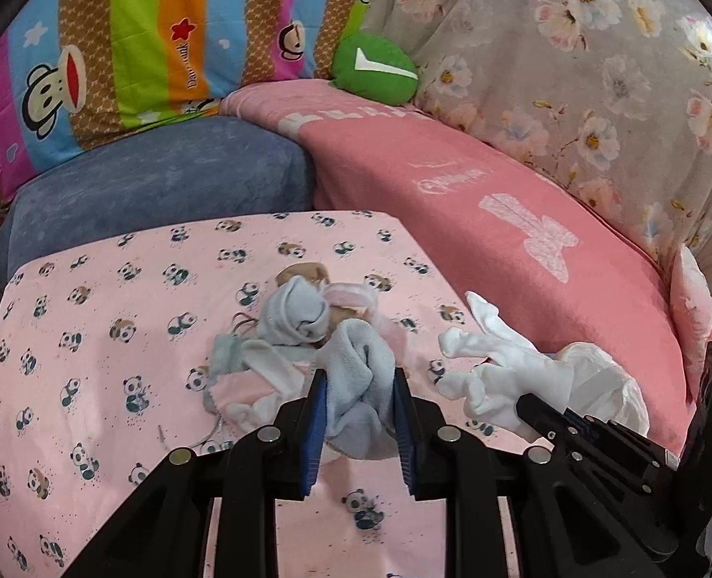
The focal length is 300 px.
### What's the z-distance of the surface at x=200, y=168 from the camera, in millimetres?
504

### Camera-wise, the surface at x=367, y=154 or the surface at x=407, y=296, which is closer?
surface at x=407, y=296

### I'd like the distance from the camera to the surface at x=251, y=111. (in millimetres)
702

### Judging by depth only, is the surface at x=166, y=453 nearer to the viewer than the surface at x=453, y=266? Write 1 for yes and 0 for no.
1

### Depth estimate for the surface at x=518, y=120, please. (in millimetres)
805

